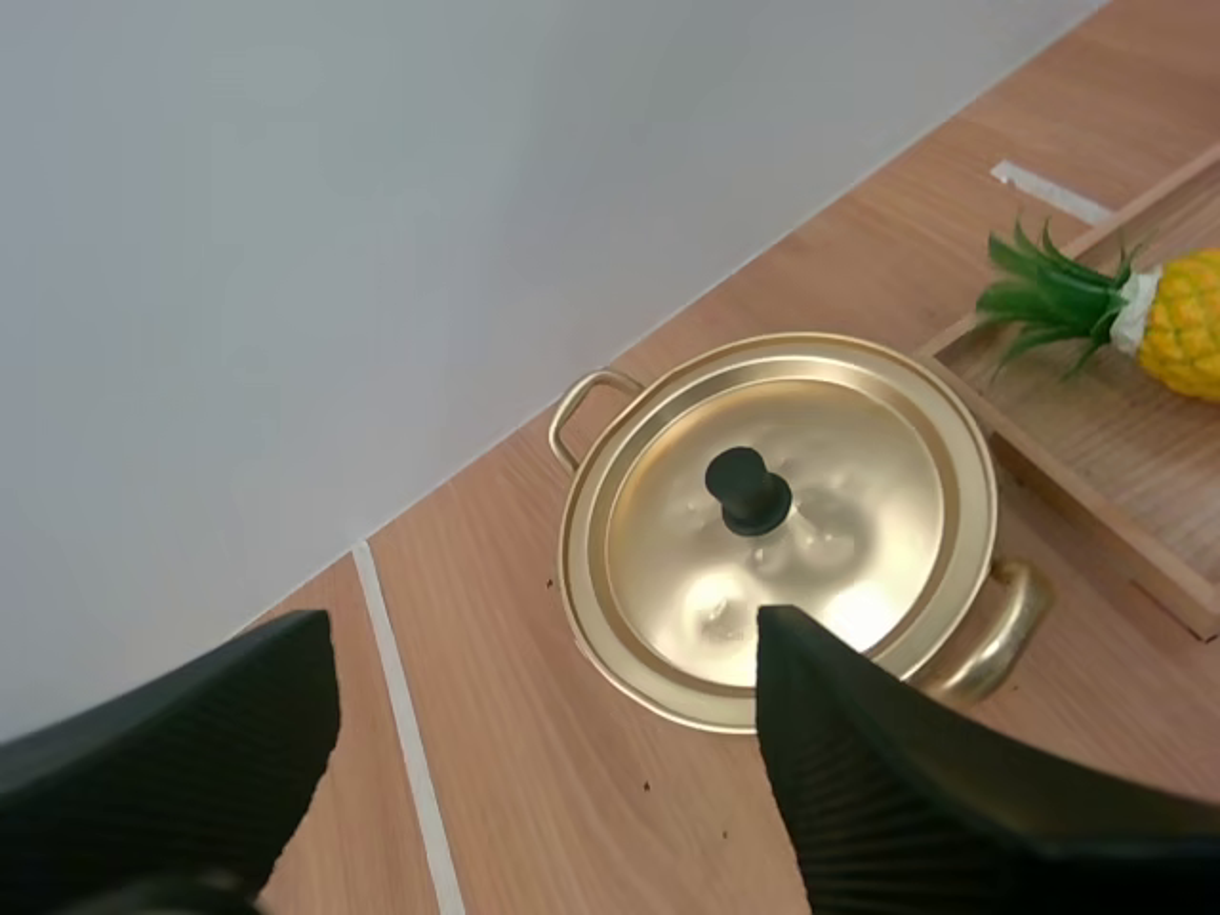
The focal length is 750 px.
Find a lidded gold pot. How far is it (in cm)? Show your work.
Position in the image: (582, 572)
Edges: (564, 602), (988, 450)
Size in pixels = sqrt((988 - 564)**2 + (602 - 450)**2) = 450 px
Actual size ~ 16.8 cm
Distance = focal length * actual size / size in pixels = 750 * 16.8 / 450 = 28.0 cm
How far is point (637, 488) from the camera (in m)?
0.322
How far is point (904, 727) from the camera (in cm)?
7.2
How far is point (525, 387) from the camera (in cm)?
46.3
